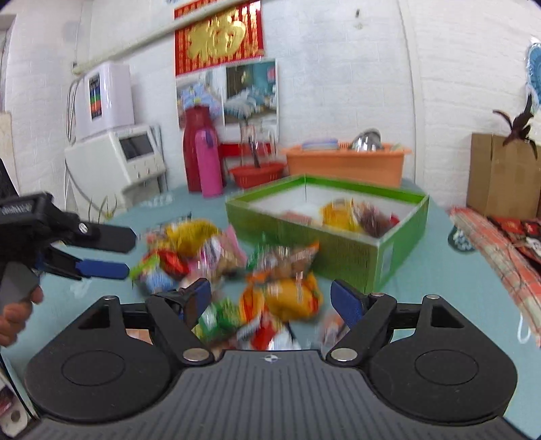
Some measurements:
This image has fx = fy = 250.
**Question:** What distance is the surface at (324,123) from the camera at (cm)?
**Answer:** 74.8 centimetres

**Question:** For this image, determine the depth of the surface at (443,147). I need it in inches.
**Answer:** 25.7 inches

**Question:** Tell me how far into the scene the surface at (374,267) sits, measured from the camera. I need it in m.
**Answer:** 0.236 metres

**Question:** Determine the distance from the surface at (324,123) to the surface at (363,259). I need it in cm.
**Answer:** 61.6 centimetres

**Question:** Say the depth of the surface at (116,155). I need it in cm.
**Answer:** 73.7 centimetres

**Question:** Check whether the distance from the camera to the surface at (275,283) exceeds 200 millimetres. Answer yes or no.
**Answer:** Yes

